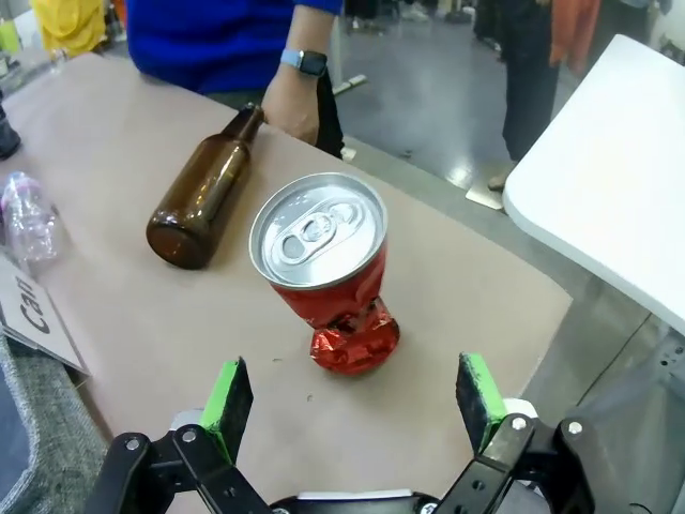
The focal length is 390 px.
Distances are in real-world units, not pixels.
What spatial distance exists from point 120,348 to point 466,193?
1668 millimetres

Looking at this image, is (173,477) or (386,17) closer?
(173,477)

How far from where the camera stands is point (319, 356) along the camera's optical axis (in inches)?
8.44

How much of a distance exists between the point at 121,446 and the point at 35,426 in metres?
0.101

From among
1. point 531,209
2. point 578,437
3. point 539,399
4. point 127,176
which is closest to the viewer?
point 578,437

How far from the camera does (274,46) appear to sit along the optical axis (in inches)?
19.72

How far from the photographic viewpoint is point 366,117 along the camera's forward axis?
218.9cm

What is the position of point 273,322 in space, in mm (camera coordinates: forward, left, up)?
(255, 47, -39)

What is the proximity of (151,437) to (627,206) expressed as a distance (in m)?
0.479

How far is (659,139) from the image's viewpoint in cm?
43.5

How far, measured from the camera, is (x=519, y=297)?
0.853 feet

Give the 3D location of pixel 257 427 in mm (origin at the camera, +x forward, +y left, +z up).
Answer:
(209, 50, -95)

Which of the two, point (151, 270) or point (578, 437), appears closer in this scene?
point (578, 437)

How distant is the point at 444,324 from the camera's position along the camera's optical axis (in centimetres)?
24.9

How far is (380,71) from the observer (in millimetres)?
2615

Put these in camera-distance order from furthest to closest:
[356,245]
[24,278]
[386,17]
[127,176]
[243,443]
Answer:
[386,17] → [127,176] → [24,278] → [243,443] → [356,245]

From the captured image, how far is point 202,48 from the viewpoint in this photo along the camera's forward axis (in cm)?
49.5

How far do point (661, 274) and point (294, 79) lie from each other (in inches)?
18.04

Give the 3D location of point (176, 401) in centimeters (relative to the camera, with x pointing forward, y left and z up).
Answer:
(21.9, 10.5, -8.6)

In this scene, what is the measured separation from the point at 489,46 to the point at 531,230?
3593 mm

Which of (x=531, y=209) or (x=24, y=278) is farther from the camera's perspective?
(x=531, y=209)

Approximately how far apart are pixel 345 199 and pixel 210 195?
6.49 inches

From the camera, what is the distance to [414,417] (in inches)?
8.29
